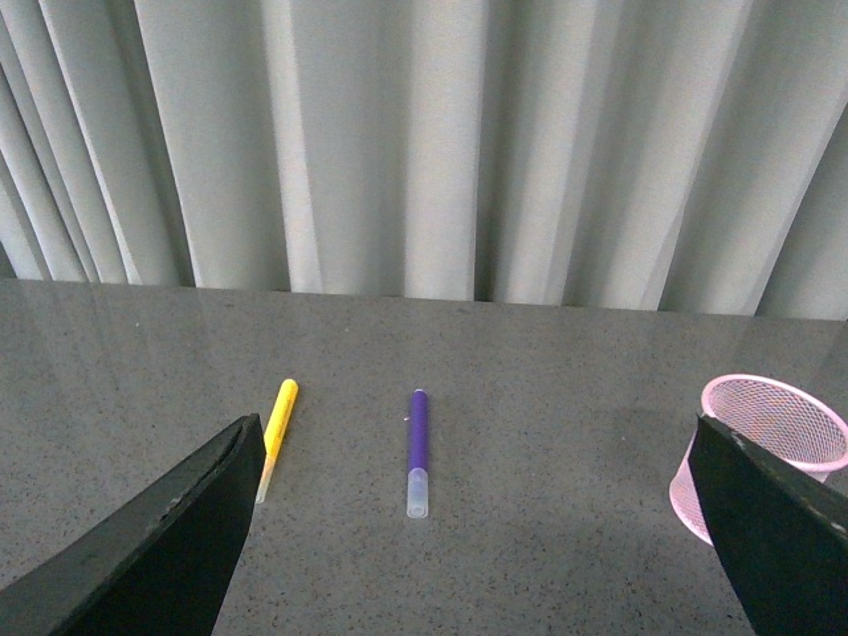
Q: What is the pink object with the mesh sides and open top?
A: It is a pink mesh holder, like a pen cup or small basket.
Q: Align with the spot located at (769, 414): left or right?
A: Right.
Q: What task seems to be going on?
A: Probably putting pens into a holder
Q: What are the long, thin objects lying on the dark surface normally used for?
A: They look like pens or markers, which are used for writing or drawing.
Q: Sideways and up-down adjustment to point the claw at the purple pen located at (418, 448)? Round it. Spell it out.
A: Left one centimetre, down twenty-four centimetres.
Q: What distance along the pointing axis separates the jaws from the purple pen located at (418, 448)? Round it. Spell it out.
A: Twenty-five centimetres.
